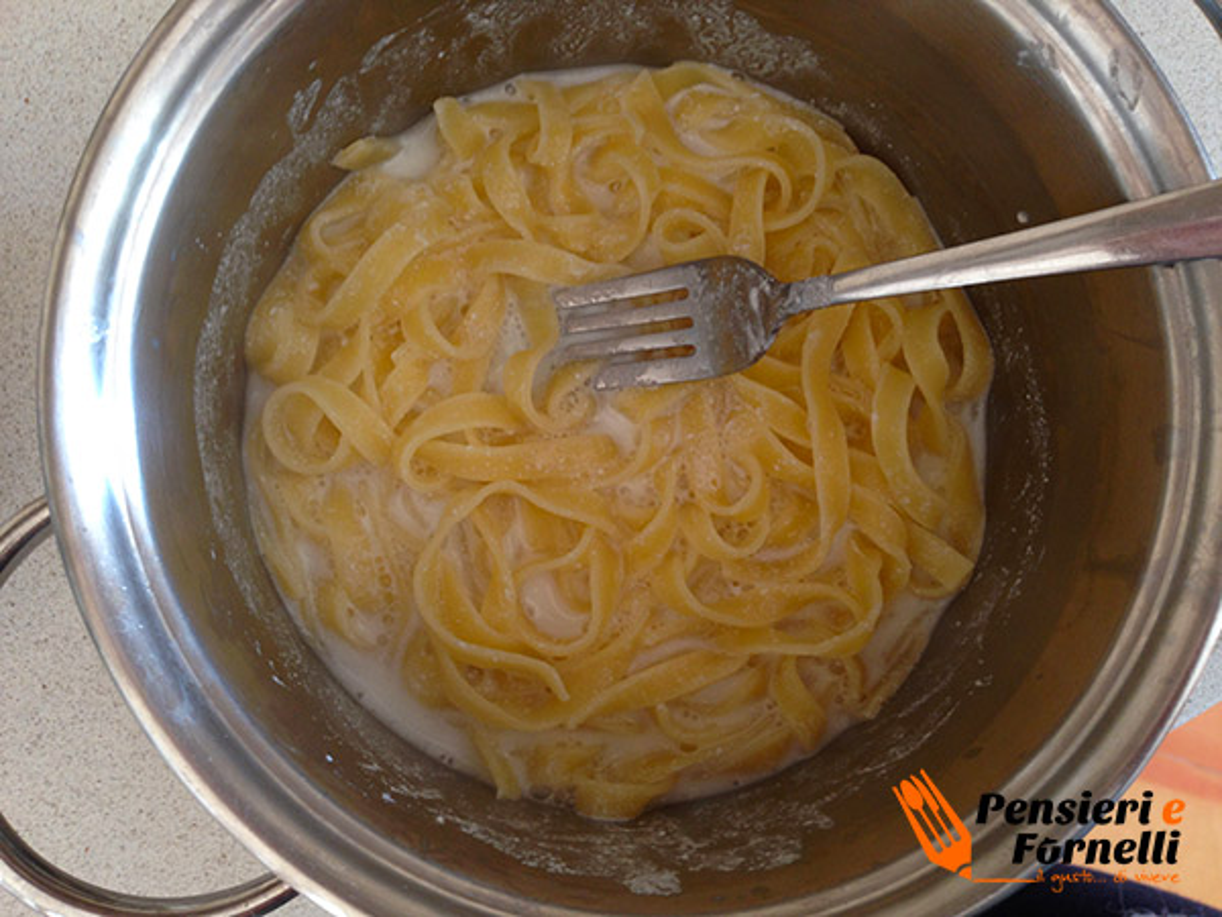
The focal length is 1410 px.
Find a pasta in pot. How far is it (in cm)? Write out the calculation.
Location: (620, 498)
Opposite edges: (339, 162), (889, 693)
Apparent size = sqrt((889 - 339)^2 + (693 - 162)^2) = 765 px
Actual size: about 20.7 cm
Depth = focal length * actual size / apparent size = 1410 * 20.7 / 765 = 38.2 cm
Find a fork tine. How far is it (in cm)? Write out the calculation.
Location: (626, 288)
Opposite edges: (552, 300), (697, 274)
Apparent size = sqrt((697 - 552)^2 + (300 - 274)^2) = 147 px
Actual size: about 3.9 cm
Depth = focal length * actual size / apparent size = 1410 * 3.9 / 147 = 37.4 cm
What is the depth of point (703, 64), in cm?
39.7
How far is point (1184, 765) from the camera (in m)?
0.402
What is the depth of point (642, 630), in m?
0.380
